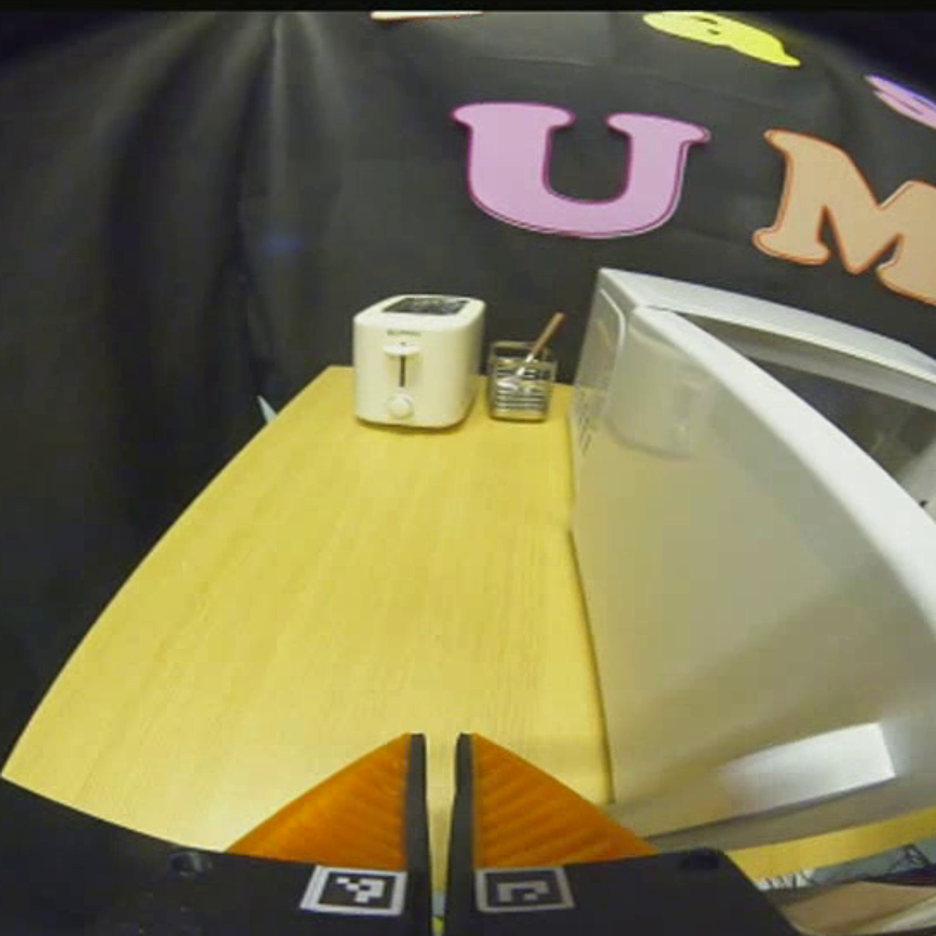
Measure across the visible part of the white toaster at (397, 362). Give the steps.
True size ≈ 13.4 cm
Edges: (351, 362), (477, 362)
Size in the image = 477 - 351 = 126 px
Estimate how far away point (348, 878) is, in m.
0.07
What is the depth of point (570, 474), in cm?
56.3
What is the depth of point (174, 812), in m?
0.24
